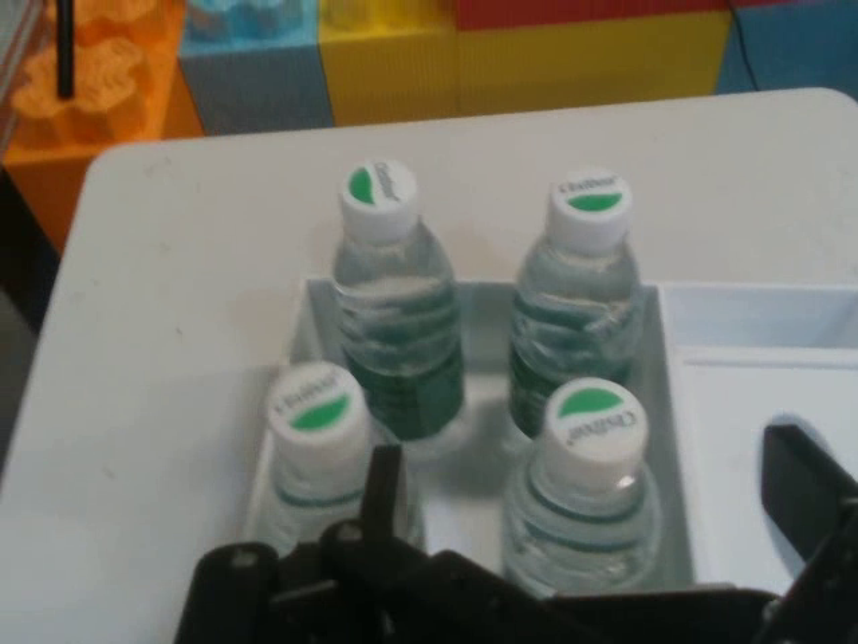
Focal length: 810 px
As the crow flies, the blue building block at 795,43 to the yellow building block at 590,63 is 8.9 in.
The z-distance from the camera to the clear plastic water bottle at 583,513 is 11.2 in.
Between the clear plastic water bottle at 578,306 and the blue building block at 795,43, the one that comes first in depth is the clear plastic water bottle.
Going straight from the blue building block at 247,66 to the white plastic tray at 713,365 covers 26.3 in.
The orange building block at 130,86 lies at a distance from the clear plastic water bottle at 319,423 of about 25.3 in.
